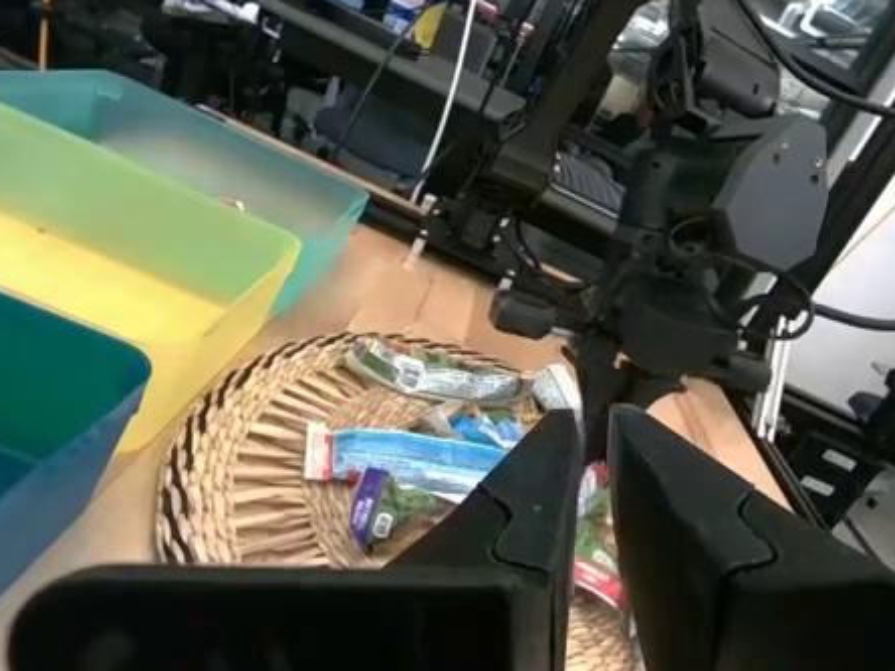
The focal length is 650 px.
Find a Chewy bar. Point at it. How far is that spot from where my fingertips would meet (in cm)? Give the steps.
Where the fingertips would meet: at (576, 433), depth ≈ 11.0 cm
Chewy bar: at (432, 379), depth ≈ 44.3 cm
Ahead = object depth - fingertip depth = 44.3 - 11.0 = 33.3 cm
Right of the fingertips ≈ -6.7 cm
Down from the fingertips ≈ 2.2 cm
Total distance = √(ahead² + right² + down²) = √(33.3² + (-6.7)² + 2.2²) = 34.0 cm
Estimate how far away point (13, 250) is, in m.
0.396
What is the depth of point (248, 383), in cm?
36.6
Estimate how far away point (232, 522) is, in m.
0.278
